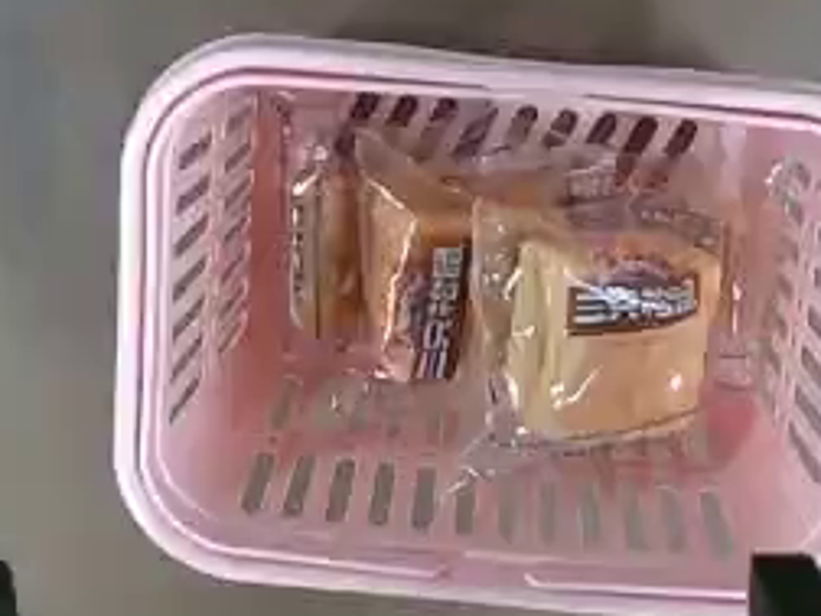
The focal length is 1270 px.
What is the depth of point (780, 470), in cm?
50.0
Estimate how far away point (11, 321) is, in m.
0.606
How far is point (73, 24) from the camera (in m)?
0.575
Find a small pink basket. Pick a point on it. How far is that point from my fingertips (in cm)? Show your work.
Where the fingertips would meet: pixel (394, 565), depth ~ 15.6 cm
Small pink basket: pixel (252, 484), depth ~ 50.6 cm
Forward = object depth - fingertip depth = 50.6 - 15.6 = 35.0 cm
Right of the fingertips ~ -7.6 cm
Down from the fingertips ~ 9.0 cm
Total distance = sqrt(forward**2 + right**2 + down**2) = sqrt(35.0**2 + (-7.6)**2 + 9.0**2) = 36.9 cm
